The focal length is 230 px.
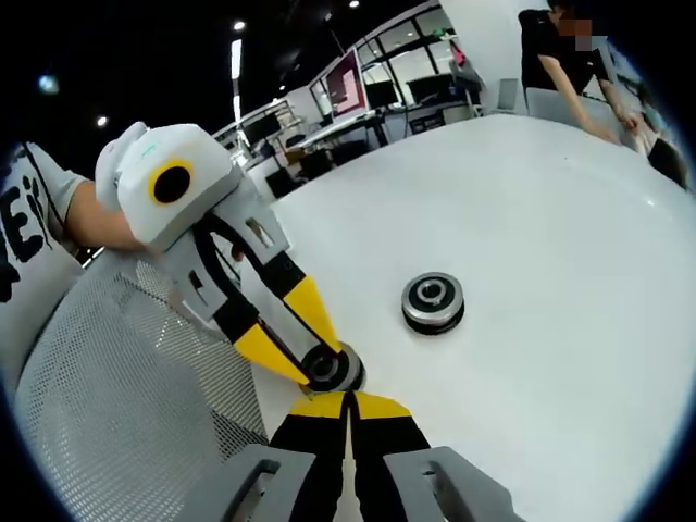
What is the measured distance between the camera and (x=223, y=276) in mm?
135

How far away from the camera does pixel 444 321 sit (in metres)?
0.132

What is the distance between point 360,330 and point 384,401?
8.0 cm

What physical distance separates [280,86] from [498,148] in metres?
4.519

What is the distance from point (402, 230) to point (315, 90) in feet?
16.025

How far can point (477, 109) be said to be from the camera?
143.6 cm

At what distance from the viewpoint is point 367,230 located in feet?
0.878

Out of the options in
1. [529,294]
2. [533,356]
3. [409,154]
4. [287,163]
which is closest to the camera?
[533,356]

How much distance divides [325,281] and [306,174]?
3.081m

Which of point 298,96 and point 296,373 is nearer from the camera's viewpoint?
point 296,373

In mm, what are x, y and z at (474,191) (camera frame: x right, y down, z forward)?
(159, -110, 249)

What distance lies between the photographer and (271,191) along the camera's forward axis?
2949mm

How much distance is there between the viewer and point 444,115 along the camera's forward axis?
4.938 ft

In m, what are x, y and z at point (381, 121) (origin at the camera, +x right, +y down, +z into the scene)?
(0.107, -0.538, 0.654)

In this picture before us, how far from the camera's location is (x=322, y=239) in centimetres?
29.1

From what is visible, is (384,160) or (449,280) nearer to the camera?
(449,280)

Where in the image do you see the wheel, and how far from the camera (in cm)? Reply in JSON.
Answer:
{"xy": [332, 371], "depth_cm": 12.9}

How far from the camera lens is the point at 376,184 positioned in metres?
0.370
